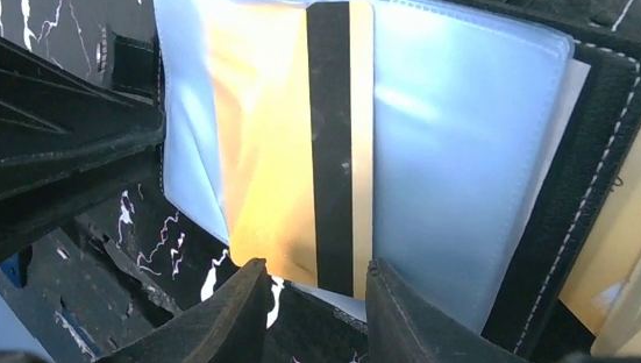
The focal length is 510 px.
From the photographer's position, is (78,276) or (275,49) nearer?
(275,49)

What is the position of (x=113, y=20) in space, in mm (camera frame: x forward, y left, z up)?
(212, 86, 67)

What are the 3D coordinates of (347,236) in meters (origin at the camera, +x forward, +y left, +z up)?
(0.145, -0.008, -0.016)

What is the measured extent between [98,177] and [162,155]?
0.082 ft

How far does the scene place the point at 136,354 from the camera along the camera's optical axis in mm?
76

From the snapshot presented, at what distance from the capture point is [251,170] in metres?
0.16

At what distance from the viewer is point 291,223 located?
156 millimetres

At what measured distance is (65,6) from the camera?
23.4 centimetres

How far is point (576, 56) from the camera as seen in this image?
101mm

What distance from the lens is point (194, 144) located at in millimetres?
177

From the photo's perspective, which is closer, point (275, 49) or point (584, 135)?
point (584, 135)

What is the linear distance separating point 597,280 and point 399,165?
0.05m

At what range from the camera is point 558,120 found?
105mm

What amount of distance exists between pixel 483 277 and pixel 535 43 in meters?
0.06

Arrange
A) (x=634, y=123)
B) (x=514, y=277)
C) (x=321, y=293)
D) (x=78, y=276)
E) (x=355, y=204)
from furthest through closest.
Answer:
(x=78, y=276) → (x=321, y=293) → (x=355, y=204) → (x=514, y=277) → (x=634, y=123)

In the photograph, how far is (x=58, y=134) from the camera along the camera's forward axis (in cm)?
16.4

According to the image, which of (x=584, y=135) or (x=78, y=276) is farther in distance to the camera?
(x=78, y=276)

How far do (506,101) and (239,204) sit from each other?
9.2 cm

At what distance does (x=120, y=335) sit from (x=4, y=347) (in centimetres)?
23.1

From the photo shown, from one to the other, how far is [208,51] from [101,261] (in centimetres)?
18.5

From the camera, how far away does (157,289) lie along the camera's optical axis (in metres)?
0.25

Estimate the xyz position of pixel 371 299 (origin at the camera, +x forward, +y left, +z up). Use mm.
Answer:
(128, -13, -30)

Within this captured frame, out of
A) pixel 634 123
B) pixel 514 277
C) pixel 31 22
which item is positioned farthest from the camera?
pixel 31 22
